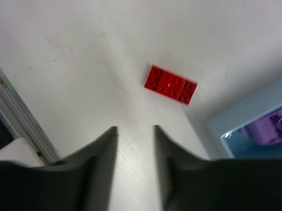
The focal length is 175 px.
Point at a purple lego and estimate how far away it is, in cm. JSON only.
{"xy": [266, 129], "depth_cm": 18.5}
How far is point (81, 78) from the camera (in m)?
0.249
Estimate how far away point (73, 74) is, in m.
0.249
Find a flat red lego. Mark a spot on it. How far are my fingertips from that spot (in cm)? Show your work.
Where the fingertips would meet: pixel (135, 129), depth ≈ 14.9 cm
Flat red lego: pixel (170, 85), depth ≈ 22.9 cm
Ahead = object depth - fingertip depth = 22.9 - 14.9 = 8.0 cm
Right of the fingertips ≈ 4.3 cm
Down from the fingertips ≈ -4.8 cm
Straight-line distance = √(ahead² + right² + down²) = √(8.0² + 4.3² + (-4.8)²) = 10.3 cm
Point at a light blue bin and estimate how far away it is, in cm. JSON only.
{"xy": [247, 114], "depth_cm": 18.6}
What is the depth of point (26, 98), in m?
0.260
